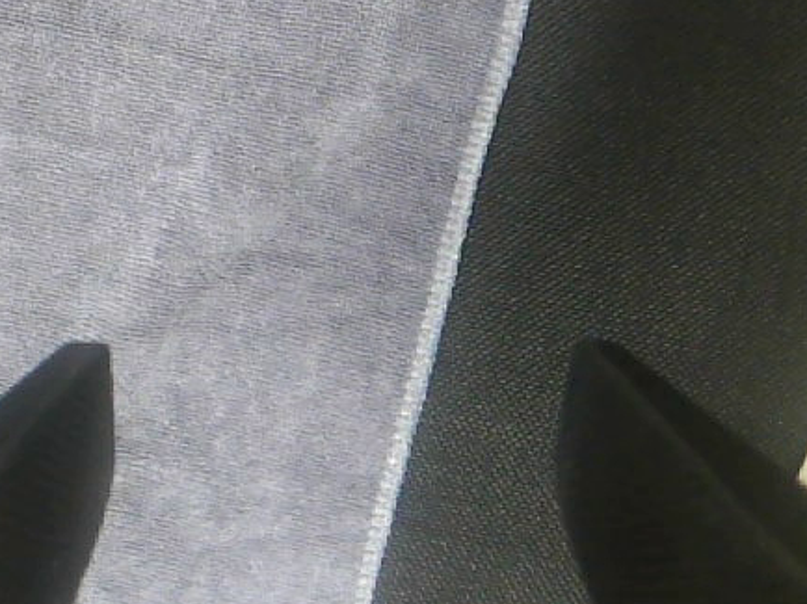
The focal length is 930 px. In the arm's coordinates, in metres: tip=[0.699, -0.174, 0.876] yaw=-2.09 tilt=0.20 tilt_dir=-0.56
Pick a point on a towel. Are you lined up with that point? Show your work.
Towel: pixel (116, 125)
Where the gripper would land: (321, 206)
Error right in the image ≈ -0.055 m
Error up in the image ≈ 0.020 m
Image right, in the arm's axes = (cos(yaw), sin(yaw)) = (cos(-2.09), sin(-2.09)) = (-0.496, -0.868)
Image up, in the arm's axes = (-sin(yaw), cos(yaw)) = (0.868, -0.496)
Move = error right × image right + error up × image up = -0.055 × (-0.496, -0.868) + 0.020 × (0.868, -0.496) = (0.045, 0.038) m
Target = tip + move = (0.699, -0.174) + (0.045, 0.038) = (0.744, -0.136) m
Length of the move = √(0.045² + 0.038²) = 0.059 m
Lined up (within 0.02 m)? 0.059 ≥ 0.02, so no
